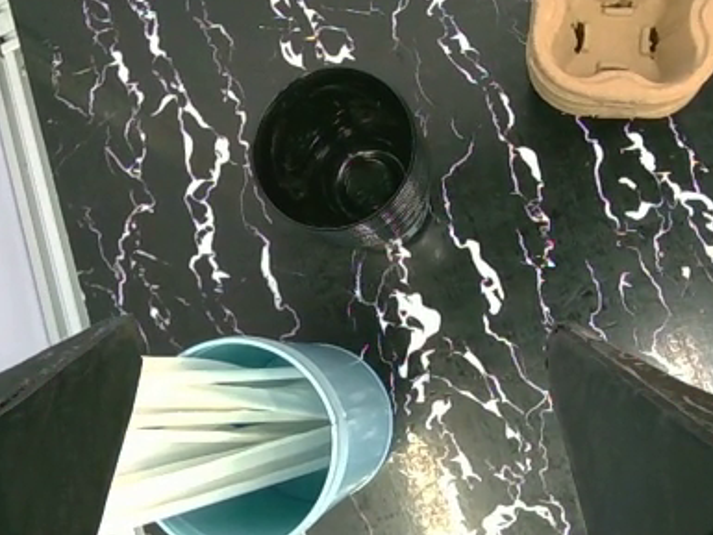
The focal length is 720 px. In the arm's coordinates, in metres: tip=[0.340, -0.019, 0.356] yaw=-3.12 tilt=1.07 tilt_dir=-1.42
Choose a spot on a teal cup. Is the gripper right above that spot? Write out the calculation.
Teal cup: at (256, 524)
Spot straight below the gripper: (462, 374)
Offset right in the image: about -0.102 m
Offset up in the image: about -0.082 m
Image right, in the arm's axes = (cos(yaw), sin(yaw)) = (cos(-3.12), sin(-3.12)) = (-1.000, -0.022)
Image up, in the arm's axes = (-sin(yaw), cos(yaw)) = (0.022, -1.000)
Move = offset right * image right + offset up * image up = -0.102 * (-1.000, -0.022) + (-0.082) * (0.022, -1.000) = (0.100, 0.084) m
New position = tip + move = (0.340, -0.019) + (0.100, 0.084) = (0.440, 0.065) m
Length of the move = sqrt(0.100^2 + 0.084^2) = 0.131 m
Lined up (within 0.02 m)? 0.131 >= 0.02, so no
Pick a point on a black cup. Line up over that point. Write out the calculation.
Black cup: at (337, 150)
Spot straight below the gripper: (462, 374)
Offset right in the image: about -0.069 m
Offset up in the image: about 0.136 m
Image right, in the arm's axes = (cos(yaw), sin(yaw)) = (cos(-3.12), sin(-3.12)) = (-1.000, -0.022)
Image up, in the arm's axes = (-sin(yaw), cos(yaw)) = (0.022, -1.000)
Move = offset right * image right + offset up * image up = -0.069 * (-1.000, -0.022) + 0.136 * (0.022, -1.000) = (0.072, -0.134) m
New position = tip + move = (0.340, -0.019) + (0.072, -0.134) = (0.412, -0.153) m
Length of the move = sqrt(0.072^2 + (-0.134)^2) = 0.152 m
Lined up before the move (within 0.02 m)? 0.152 >= 0.02, so no
